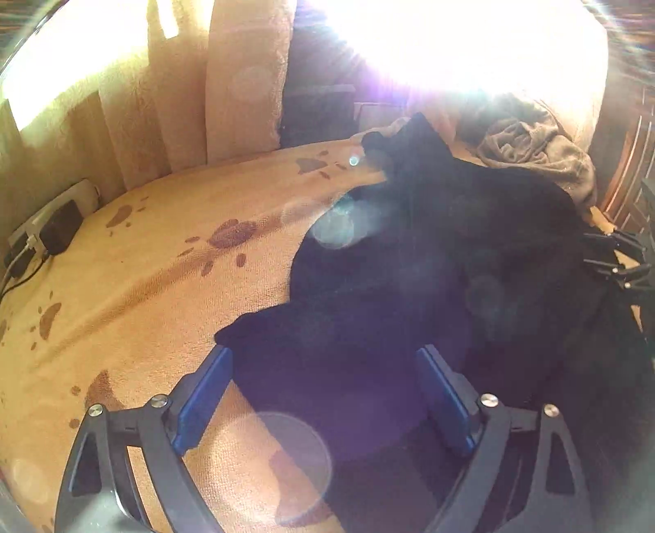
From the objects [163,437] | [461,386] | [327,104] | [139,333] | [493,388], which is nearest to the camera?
[163,437]

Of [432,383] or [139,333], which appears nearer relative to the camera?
[432,383]

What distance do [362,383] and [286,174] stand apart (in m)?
0.216

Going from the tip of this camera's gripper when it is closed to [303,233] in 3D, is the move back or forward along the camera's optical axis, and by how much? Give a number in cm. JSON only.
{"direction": "forward", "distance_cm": 5.7}

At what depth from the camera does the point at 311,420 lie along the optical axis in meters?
0.106

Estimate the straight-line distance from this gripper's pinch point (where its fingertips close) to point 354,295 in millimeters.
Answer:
31

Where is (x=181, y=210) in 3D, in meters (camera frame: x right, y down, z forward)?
(-0.139, -0.066, 0.213)

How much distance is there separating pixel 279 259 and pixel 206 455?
13.0cm

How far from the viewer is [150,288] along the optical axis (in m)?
0.154

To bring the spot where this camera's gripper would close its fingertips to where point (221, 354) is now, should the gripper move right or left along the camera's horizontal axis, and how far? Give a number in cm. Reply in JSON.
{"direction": "left", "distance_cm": 4.3}

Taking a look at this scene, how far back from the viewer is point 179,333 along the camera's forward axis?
134mm

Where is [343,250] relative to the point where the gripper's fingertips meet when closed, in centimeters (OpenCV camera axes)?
(1.3, -5.3, 3.2)

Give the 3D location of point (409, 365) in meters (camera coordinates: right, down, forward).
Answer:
(0.042, 0.043, 0.114)

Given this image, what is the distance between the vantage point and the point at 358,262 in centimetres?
15.5

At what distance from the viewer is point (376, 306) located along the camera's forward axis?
13.1 cm

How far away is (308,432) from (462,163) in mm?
306

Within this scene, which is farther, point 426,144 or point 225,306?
point 426,144

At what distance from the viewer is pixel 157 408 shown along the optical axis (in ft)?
0.198

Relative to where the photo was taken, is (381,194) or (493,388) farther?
(381,194)

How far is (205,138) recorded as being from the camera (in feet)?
0.774

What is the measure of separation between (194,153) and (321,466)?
12.59 inches

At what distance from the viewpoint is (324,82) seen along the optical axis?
242 mm

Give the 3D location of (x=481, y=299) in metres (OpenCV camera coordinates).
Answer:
(0.098, 0.013, 0.134)

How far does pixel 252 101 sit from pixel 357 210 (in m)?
0.169

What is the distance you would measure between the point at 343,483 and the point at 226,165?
0.312m

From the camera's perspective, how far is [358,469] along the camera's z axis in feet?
0.292

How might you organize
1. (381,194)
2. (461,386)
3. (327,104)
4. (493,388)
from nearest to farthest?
(461,386) < (493,388) < (381,194) < (327,104)
